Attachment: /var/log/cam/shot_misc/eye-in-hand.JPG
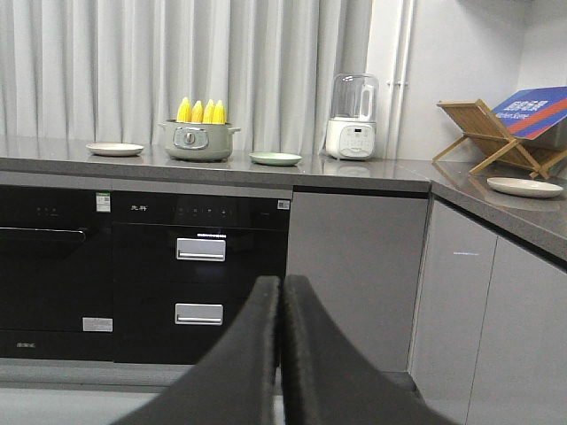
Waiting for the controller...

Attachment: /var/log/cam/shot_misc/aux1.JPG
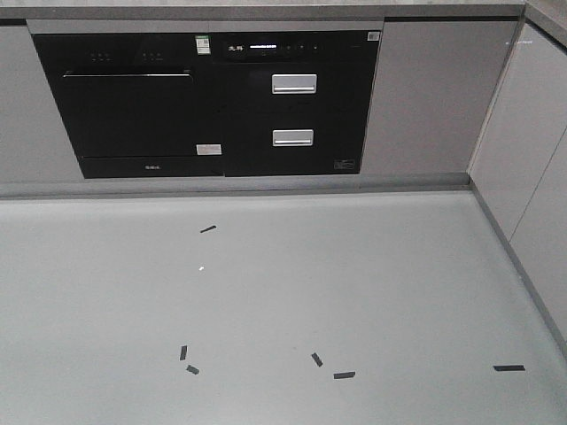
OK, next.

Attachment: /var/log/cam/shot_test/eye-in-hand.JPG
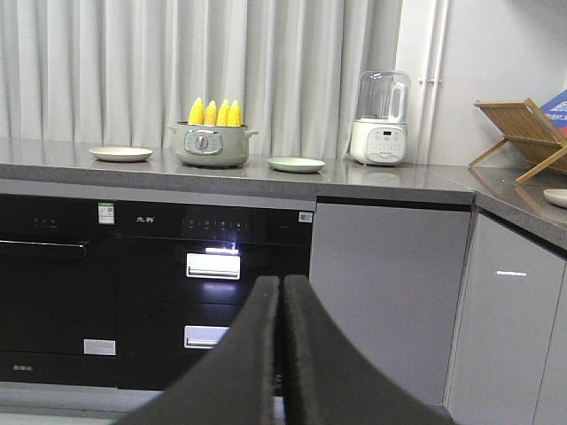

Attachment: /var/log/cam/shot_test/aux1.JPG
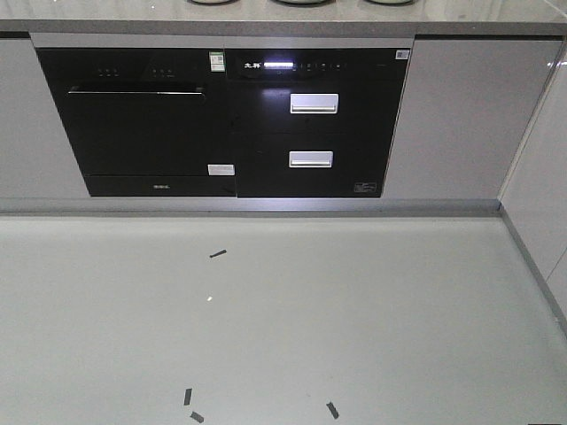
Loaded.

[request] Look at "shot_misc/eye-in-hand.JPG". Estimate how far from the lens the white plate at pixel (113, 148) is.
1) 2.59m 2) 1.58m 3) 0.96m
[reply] 2
